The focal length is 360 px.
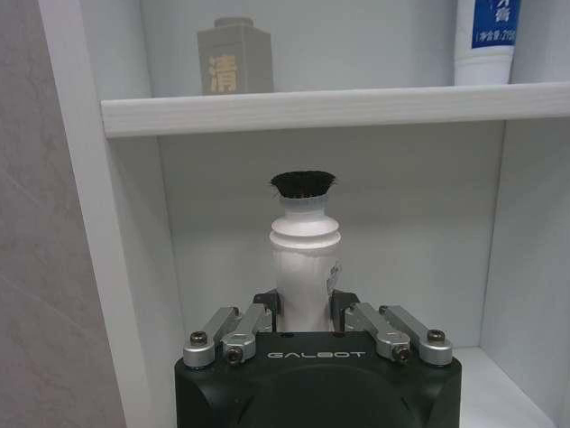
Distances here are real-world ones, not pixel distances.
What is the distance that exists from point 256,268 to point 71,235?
148 millimetres

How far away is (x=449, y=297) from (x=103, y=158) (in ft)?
0.86

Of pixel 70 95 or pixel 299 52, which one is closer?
pixel 70 95

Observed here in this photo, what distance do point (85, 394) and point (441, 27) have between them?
40.9 centimetres

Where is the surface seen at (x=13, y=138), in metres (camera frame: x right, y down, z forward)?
(-0.199, -0.055, 0.259)

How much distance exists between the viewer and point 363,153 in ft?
0.82

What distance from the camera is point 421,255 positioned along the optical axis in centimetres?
27.0

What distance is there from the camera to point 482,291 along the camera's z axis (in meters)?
0.28

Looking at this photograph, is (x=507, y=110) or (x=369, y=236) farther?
(x=369, y=236)

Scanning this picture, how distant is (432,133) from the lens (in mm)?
247

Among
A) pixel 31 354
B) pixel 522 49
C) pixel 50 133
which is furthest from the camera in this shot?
pixel 31 354

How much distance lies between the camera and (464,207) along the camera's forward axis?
262 millimetres

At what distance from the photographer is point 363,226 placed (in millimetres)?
263

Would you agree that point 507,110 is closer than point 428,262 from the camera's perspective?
Yes

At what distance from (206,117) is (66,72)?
0.192 feet

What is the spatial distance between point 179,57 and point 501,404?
31.6 centimetres

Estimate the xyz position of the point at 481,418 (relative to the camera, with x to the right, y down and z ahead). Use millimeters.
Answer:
(129, 135, 229)

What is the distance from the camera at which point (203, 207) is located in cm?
25.5

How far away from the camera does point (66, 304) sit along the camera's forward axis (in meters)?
0.29

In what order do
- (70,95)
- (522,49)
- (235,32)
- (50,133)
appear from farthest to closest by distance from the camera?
(50,133)
(522,49)
(235,32)
(70,95)

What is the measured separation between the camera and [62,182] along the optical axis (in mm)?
268

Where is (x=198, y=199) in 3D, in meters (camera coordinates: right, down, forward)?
(-0.061, -0.011, 0.254)

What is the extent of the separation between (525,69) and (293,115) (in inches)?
6.13
